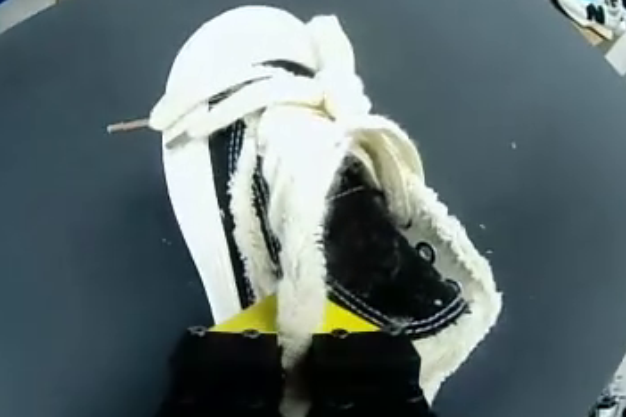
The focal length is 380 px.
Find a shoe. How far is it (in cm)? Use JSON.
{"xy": [304, 204], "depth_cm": 9.4}
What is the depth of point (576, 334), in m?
0.232
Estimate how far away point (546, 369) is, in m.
0.219
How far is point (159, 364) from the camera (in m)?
0.211
